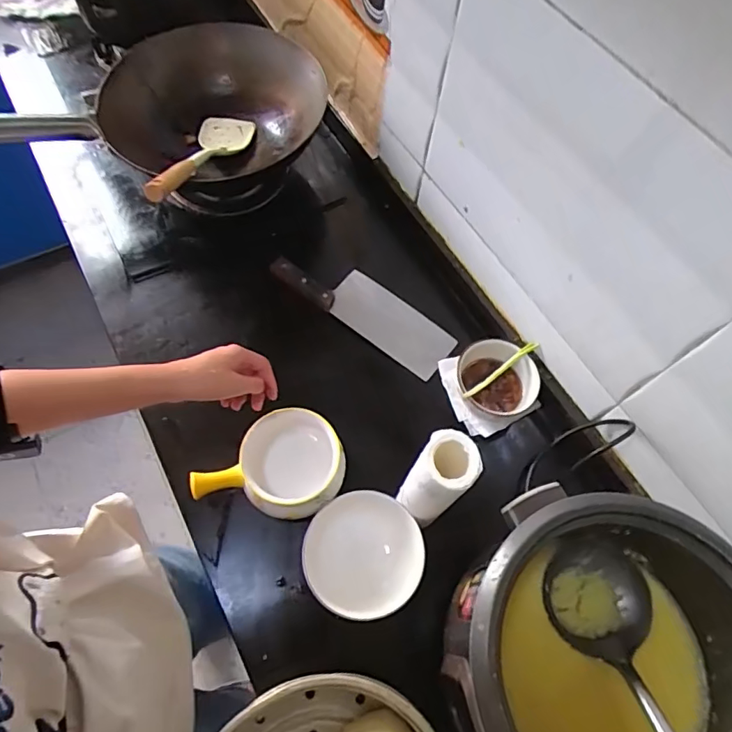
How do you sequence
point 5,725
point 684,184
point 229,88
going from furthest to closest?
1. point 229,88
2. point 684,184
3. point 5,725

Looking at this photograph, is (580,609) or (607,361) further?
(607,361)

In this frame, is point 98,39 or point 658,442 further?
point 98,39

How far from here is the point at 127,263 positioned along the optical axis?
2.802 feet

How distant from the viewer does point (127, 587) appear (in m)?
0.471

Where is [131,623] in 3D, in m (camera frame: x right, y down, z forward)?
(-0.210, 0.231, 0.452)

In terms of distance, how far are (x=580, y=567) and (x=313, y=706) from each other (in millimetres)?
314

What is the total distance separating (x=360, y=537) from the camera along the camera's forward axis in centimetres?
60.2

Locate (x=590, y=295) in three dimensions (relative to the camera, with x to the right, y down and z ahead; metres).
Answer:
(0.273, -0.086, 0.612)

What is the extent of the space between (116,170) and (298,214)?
32.7cm

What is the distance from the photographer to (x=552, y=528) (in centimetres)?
45.4

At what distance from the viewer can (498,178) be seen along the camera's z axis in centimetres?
64.0

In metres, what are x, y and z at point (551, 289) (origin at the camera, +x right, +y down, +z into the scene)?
(0.240, -0.099, 0.652)

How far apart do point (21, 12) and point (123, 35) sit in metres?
0.381

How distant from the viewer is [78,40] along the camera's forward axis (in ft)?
3.509

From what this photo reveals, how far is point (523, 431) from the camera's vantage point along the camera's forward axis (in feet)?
2.444

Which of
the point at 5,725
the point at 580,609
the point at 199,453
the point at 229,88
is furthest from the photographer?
the point at 229,88

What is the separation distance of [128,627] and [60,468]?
1208 mm

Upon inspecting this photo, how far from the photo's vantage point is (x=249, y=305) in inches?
32.06

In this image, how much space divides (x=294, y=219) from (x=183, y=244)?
211 millimetres

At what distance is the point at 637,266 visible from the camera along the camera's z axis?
0.558 meters

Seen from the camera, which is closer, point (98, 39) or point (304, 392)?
point (304, 392)

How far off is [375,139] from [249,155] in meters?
0.215
